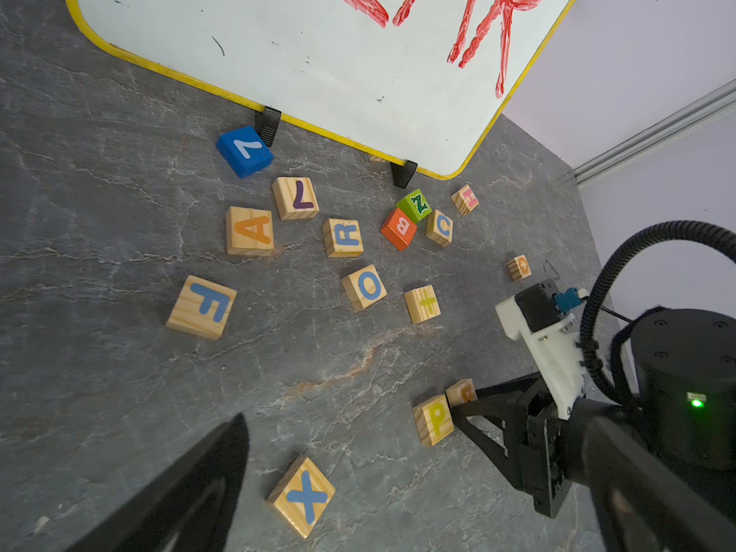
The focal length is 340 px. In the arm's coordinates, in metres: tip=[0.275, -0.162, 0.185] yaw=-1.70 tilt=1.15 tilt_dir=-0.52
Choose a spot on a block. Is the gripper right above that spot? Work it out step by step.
Block: at (203, 307)
Where the gripper would land: (220, 454)
Gap right in the image ~ -0.035 m
Gap up in the image ~ 0.075 m
Image right, in the arm's axes = (cos(yaw), sin(yaw)) = (cos(-1.70), sin(-1.70)) = (-0.129, -0.992)
Image up, in the arm's axes = (-sin(yaw), cos(yaw)) = (0.992, -0.129)
Move = gap right * image right + gap up * image up = -0.035 * (-0.129, -0.992) + 0.075 * (0.992, -0.129) = (0.079, 0.025) m
Target = tip + move = (0.275, -0.162) + (0.079, 0.025) = (0.354, -0.137) m
Length of the move = sqrt(0.079**2 + 0.025**2) = 0.083 m
Lined up (within 0.02 m)? 0.083 >= 0.02, so no
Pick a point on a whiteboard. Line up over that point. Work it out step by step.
Whiteboard: at (261, 24)
Where the gripper would land: (220, 454)
Gap right in the image ~ -0.062 m (measured in the arm's xy plane; from this camera angle, the point appears right of the landing spot)
Gap up in the image ~ 0.257 m
Image right, in the arm's axes = (cos(yaw), sin(yaw)) = (cos(-1.70), sin(-1.70)) = (-0.129, -0.992)
Image up, in the arm's axes = (-sin(yaw), cos(yaw)) = (0.992, -0.129)
Move = gap right * image right + gap up * image up = -0.062 * (-0.129, -0.992) + 0.257 * (0.992, -0.129) = (0.263, 0.028) m
Target = tip + move = (0.275, -0.162) + (0.263, 0.028) = (0.538, -0.134) m
Length of the move = sqrt(0.263**2 + 0.028**2) = 0.264 m
Lined up to begin with (within 0.02 m)? 0.264 >= 0.02, so no
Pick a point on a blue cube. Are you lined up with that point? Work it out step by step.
Blue cube: at (247, 155)
Where the gripper would land: (220, 454)
Gap right in the image ~ -0.037 m (measured in the arm's xy plane; from this camera angle, the point appears right of the landing spot)
Gap up in the image ~ 0.193 m
Image right, in the arm's axes = (cos(yaw), sin(yaw)) = (cos(-1.70), sin(-1.70)) = (-0.129, -0.992)
Image up, in the arm's axes = (-sin(yaw), cos(yaw)) = (0.992, -0.129)
Move = gap right * image right + gap up * image up = -0.037 * (-0.129, -0.992) + 0.193 * (0.992, -0.129) = (0.196, 0.012) m
Target = tip + move = (0.275, -0.162) + (0.196, 0.012) = (0.471, -0.150) m
Length of the move = sqrt(0.196**2 + 0.012**2) = 0.196 m
Lined up (within 0.02 m)? 0.196 >= 0.02, so no
